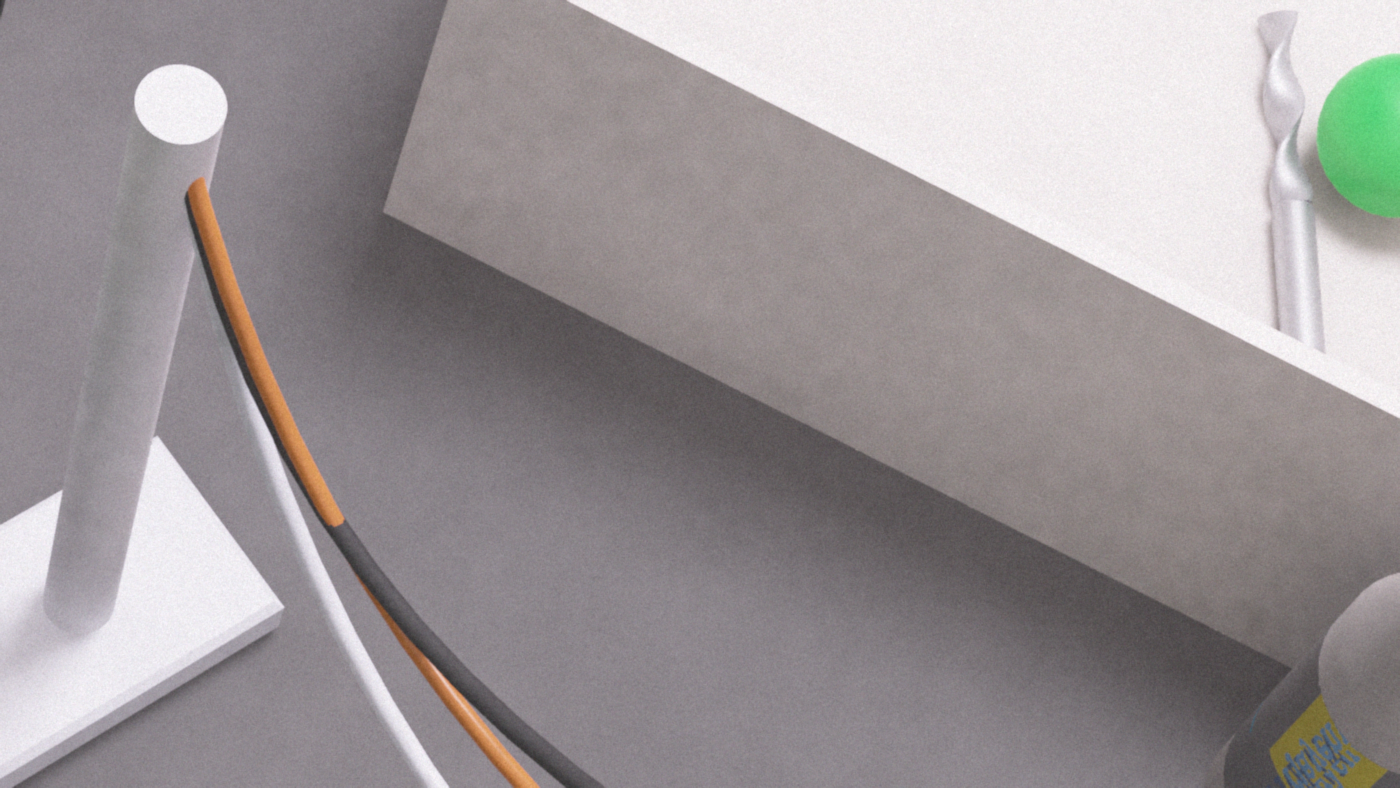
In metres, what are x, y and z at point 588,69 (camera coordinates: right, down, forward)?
(-0.025, -0.073, 0.899)

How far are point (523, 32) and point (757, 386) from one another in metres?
0.126

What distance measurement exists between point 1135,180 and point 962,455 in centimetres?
11.0

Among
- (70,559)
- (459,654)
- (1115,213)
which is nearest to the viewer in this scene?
(70,559)

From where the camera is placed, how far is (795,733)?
94.5 centimetres

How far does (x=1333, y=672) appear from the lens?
884mm

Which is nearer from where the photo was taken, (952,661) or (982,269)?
(982,269)

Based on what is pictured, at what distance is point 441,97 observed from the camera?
0.933m

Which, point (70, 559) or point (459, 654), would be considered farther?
point (459, 654)

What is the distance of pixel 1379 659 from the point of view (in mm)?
870

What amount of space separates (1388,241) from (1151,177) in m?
0.066

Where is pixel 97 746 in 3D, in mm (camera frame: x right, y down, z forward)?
(-137, 80, 906)

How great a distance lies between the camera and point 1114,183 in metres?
1.033

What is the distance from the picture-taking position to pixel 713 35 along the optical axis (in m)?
1.026

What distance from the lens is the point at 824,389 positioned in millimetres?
967

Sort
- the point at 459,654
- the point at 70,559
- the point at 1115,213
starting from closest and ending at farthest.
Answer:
the point at 70,559 → the point at 459,654 → the point at 1115,213

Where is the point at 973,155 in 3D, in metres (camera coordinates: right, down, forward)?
(0.071, -0.062, 1.027)

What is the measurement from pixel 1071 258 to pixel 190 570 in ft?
0.702

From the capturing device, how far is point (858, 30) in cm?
103.7

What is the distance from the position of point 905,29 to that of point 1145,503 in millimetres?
160

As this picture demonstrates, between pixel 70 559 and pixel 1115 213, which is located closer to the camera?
pixel 70 559

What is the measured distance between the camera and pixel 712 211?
925mm
